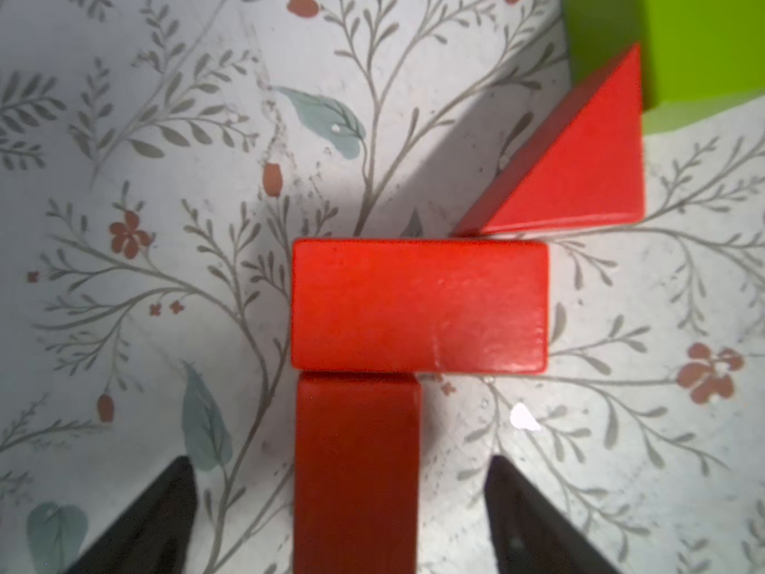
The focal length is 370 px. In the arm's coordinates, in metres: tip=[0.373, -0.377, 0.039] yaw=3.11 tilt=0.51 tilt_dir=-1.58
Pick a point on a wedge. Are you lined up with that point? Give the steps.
Wedge: pixel (578, 172)
Spot straight below the gripper: (338, 473)
Offset right in the picture ≈ 0.056 m
Offset up in the picture ≈ 0.069 m
Picture right, in the arm's axes = (cos(yaw), sin(yaw)) = (cos(3.11), sin(3.11)) = (-1.000, 0.032)
Picture up, in the arm's axes = (-sin(yaw), cos(yaw)) = (-0.032, -1.000)
Move = offset right × picture right + offset up × picture up = 0.056 × (-1.000, 0.032) + 0.069 × (-0.032, -1.000) = (-0.058, -0.067) m
Target = tip + move = (0.373, -0.377) + (-0.058, -0.067) = (0.315, -0.444) m
Distance to move = √((-0.058)² + (-0.067)²) = 0.089 m
Lined up (within 0.02 m)? 0.089 ≥ 0.02, so no
